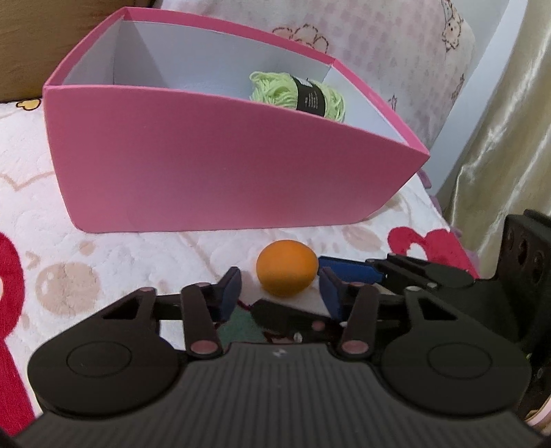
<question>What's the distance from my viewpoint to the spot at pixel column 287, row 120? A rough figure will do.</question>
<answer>Maybe 13 centimeters.</answer>
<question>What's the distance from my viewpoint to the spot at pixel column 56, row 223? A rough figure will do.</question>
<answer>Maybe 13 centimeters.</answer>
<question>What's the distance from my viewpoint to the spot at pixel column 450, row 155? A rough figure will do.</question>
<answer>Maybe 72 centimeters.</answer>
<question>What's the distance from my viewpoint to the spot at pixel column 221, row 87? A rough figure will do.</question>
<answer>Maybe 29 centimeters.</answer>
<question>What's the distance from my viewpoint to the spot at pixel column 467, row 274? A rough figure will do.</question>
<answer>Maybe 16 centimeters.</answer>
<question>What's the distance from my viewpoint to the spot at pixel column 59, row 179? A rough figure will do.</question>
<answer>Maybe 10 centimeters.</answer>
